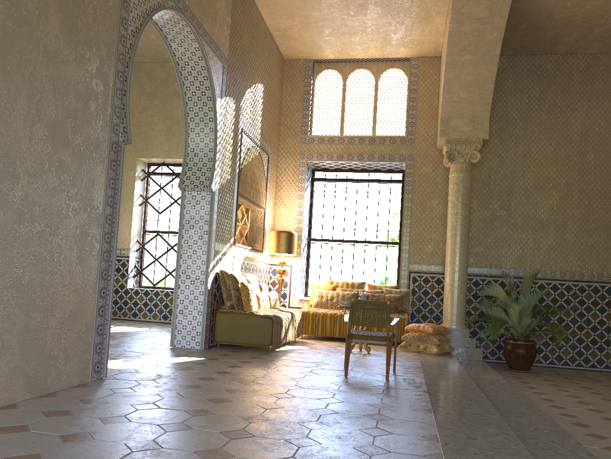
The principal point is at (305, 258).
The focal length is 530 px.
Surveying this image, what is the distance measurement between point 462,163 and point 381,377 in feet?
24.1

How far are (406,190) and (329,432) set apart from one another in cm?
1066

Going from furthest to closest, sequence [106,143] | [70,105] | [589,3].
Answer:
1. [589,3]
2. [106,143]
3. [70,105]

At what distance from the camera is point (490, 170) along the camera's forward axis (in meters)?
14.3

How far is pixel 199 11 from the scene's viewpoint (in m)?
9.35

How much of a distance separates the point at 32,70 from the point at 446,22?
10415 mm

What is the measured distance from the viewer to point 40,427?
15.1 feet

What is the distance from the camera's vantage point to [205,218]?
10.4 metres

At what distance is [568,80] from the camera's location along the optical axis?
1410cm

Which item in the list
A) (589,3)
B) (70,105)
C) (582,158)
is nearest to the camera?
(70,105)

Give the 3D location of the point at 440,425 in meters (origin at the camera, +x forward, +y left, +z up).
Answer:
(5.50, -1.41, -1.73)

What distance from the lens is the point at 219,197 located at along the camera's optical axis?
10.8 meters

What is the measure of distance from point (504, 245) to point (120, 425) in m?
11.8

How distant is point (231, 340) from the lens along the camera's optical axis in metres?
10.6

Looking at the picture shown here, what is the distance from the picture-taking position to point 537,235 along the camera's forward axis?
14.0m

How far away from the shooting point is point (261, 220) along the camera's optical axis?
46.5ft

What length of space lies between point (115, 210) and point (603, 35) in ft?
41.3

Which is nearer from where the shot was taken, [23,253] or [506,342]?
[23,253]

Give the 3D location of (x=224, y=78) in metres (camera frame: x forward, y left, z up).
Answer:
(10.71, 1.65, 3.65)

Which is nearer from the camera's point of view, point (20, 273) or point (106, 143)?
point (20, 273)

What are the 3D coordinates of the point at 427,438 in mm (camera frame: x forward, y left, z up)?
(4992, -1153, -1691)

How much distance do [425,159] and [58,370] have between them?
11.4 m
